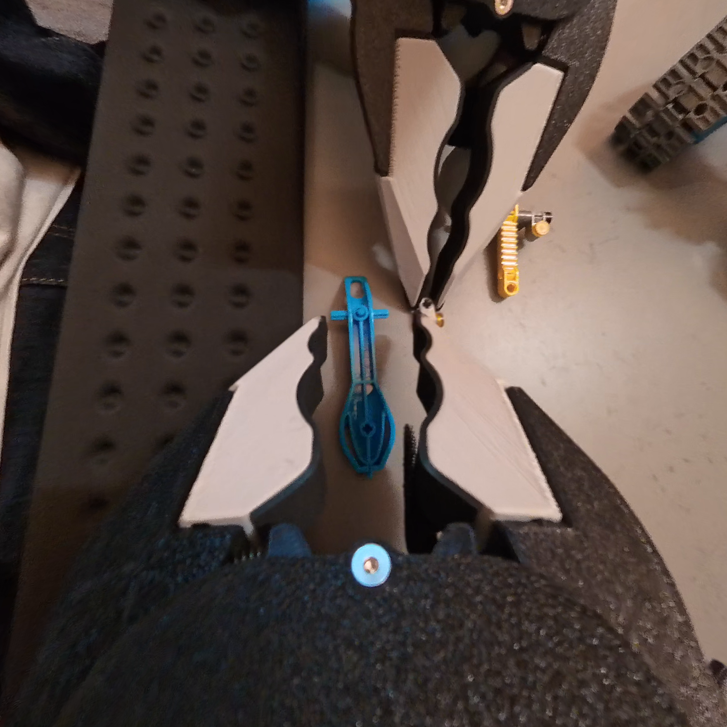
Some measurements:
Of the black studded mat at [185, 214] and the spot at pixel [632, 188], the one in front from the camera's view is the black studded mat at [185, 214].
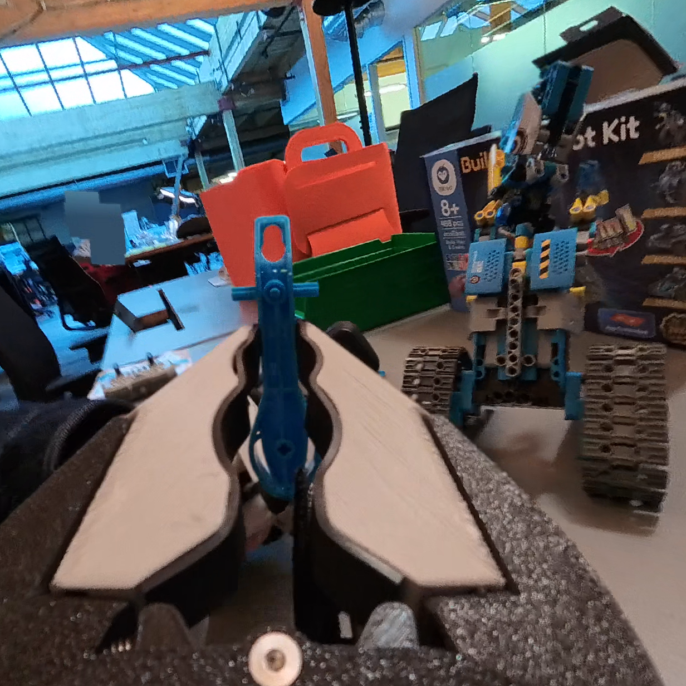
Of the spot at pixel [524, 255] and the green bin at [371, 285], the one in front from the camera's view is the spot at pixel [524, 255].
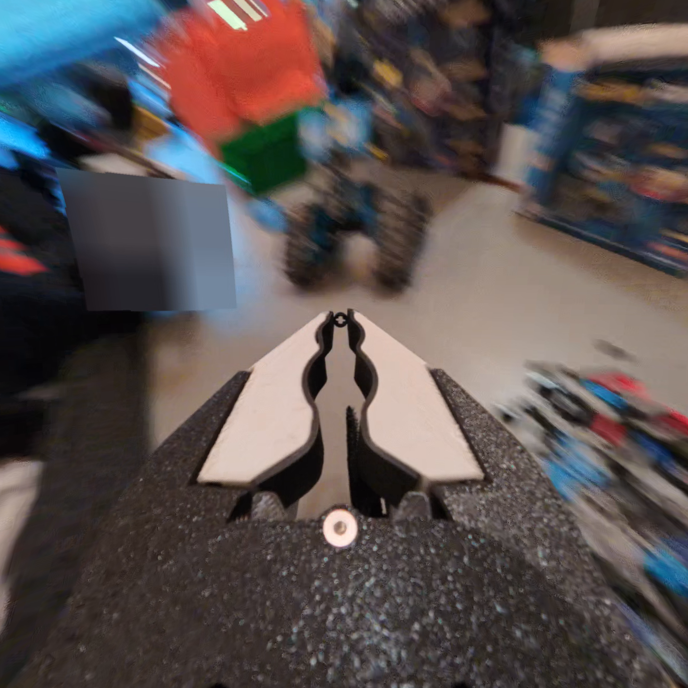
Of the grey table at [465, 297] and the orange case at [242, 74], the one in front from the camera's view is the grey table.
